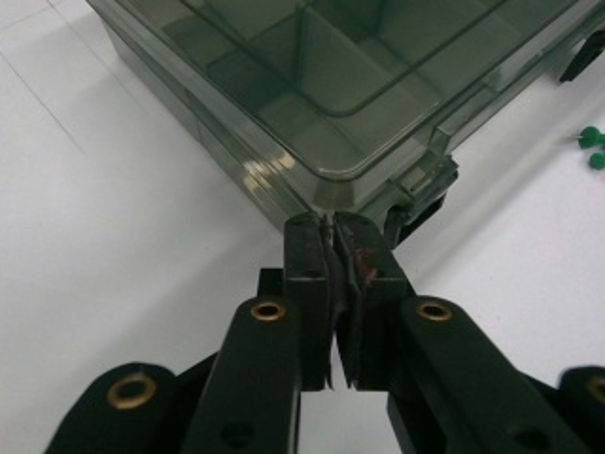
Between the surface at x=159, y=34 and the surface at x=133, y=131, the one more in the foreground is the surface at x=159, y=34.
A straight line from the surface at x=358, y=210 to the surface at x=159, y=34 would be 8 cm long.
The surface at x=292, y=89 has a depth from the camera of 17 cm.
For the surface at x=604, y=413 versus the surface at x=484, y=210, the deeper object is the surface at x=484, y=210.
